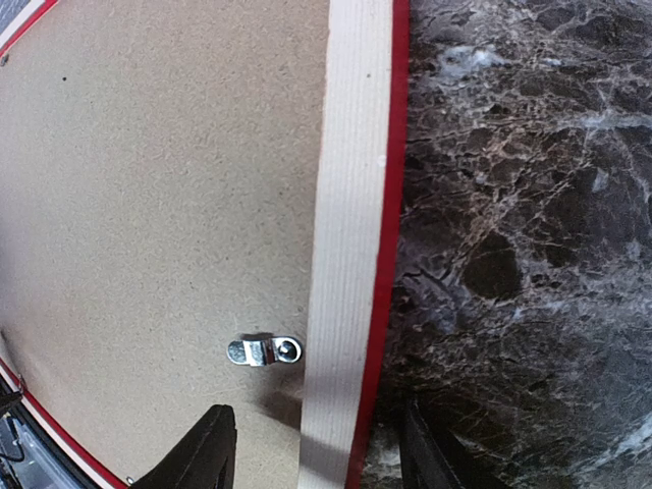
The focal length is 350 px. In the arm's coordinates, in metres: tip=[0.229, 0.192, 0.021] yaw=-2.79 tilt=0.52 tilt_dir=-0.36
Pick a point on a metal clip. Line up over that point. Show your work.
Metal clip: at (259, 351)
Going straight down, the gripper lands at: (318, 422)
Gap right in the picture ≈ -0.019 m
Gap up in the picture ≈ 0.020 m
Picture right, in the arm's axes = (cos(yaw), sin(yaw)) = (cos(-2.79), sin(-2.79)) = (-0.939, -0.344)
Picture up, in the arm's axes = (-sin(yaw), cos(yaw)) = (0.344, -0.939)
Move = gap right × picture right + gap up × picture up = -0.019 × (-0.939, -0.344) + 0.020 × (0.344, -0.939) = (0.025, -0.012) m
Target = tip + move = (0.229, 0.192) + (0.025, -0.012) = (0.254, 0.180) m
Distance to move = √(0.025² + (-0.012)²) = 0.028 m
Already lined up (within 0.02 m)? 0.028 ≥ 0.02, so no
